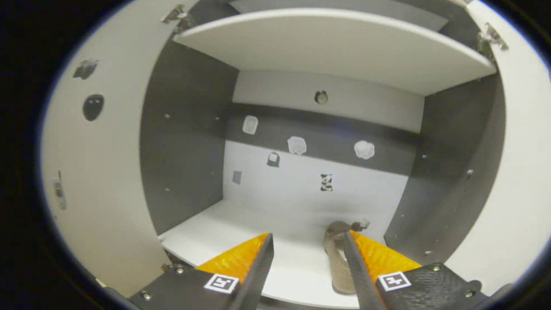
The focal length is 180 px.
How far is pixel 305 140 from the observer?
411 mm

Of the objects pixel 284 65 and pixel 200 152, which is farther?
pixel 200 152

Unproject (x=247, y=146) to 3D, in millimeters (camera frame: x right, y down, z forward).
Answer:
(-73, -24, 464)

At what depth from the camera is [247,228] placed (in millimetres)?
404

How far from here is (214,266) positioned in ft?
0.287

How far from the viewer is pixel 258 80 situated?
0.420 meters

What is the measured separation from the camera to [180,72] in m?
0.274

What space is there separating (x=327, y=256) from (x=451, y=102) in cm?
43.5

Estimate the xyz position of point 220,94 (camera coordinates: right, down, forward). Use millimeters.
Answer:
(-145, -170, 413)

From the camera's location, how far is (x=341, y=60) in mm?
260

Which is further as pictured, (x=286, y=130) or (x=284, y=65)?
(x=286, y=130)

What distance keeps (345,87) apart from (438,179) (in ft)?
0.976

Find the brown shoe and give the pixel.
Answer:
(337,260)

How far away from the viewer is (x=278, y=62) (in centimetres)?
34.1

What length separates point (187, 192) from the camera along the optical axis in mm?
381

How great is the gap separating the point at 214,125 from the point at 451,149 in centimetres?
51.0

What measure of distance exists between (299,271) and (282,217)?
0.217 metres
